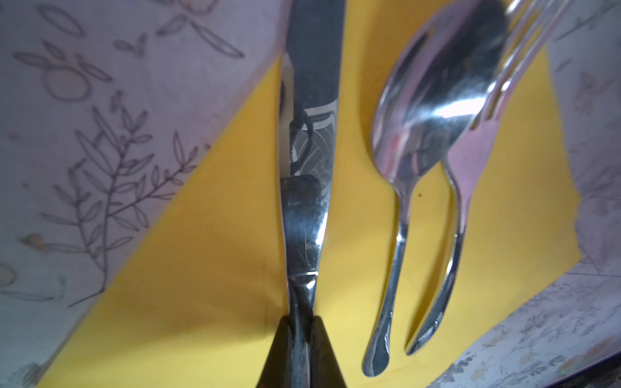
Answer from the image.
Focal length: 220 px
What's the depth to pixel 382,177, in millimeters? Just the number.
74
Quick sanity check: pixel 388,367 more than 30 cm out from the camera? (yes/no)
No
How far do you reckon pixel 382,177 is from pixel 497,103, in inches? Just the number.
1.8
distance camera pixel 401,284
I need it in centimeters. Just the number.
10.2
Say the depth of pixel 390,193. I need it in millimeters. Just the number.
78
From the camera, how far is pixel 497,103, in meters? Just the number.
0.072
